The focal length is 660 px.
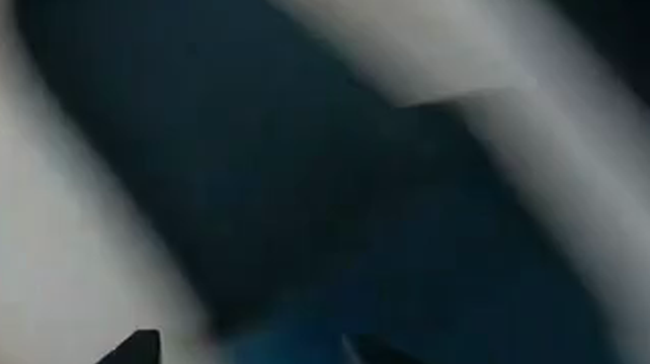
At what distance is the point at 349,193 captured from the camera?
0.624 feet

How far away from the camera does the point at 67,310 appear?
207mm

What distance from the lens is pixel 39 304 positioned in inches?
8.13

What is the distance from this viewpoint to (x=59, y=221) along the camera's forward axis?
21.3 centimetres

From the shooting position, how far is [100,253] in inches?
8.34

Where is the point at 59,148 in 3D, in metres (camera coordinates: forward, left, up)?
(0.219, 0.092, 0.012)

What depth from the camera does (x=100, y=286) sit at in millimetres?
209

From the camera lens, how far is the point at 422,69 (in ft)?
0.697

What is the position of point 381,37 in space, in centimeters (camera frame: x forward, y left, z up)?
(21.6, -1.6, 4.4)

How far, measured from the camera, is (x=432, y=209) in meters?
0.191

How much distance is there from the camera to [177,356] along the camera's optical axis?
0.206m
